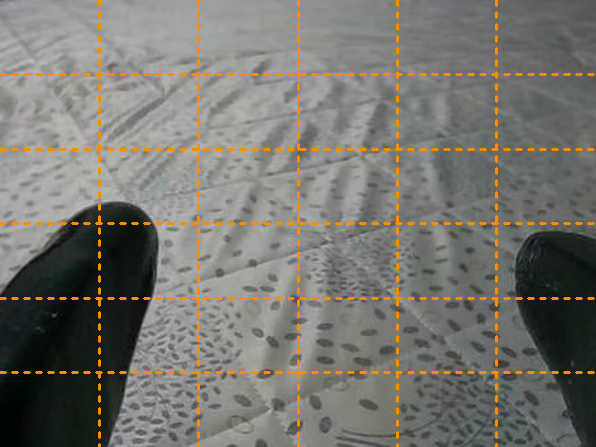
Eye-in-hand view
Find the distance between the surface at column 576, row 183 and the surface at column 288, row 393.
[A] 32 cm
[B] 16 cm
A

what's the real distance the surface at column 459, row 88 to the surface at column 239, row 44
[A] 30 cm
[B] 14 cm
A

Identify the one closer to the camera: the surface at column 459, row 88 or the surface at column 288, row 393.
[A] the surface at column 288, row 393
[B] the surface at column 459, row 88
A

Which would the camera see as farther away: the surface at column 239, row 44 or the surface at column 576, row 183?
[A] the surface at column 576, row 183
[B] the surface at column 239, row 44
B

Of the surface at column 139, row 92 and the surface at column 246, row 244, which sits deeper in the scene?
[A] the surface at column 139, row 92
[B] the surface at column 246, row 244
A

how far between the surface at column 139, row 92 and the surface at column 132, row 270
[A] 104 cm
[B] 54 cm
B

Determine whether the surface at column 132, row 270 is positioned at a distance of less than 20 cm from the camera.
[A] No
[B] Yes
B

